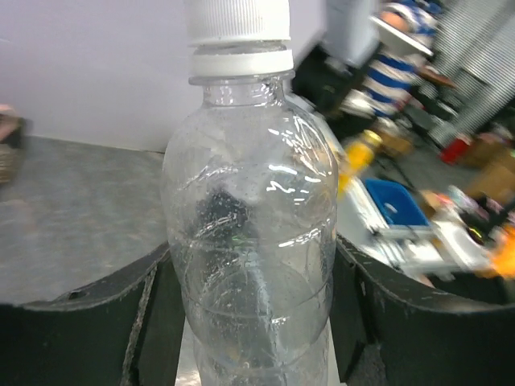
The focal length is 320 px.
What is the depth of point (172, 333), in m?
0.099
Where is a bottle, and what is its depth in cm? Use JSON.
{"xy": [249, 226], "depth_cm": 8.7}
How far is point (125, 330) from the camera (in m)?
0.064
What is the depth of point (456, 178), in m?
3.529
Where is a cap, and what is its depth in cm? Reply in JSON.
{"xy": [237, 20], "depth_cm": 7.8}
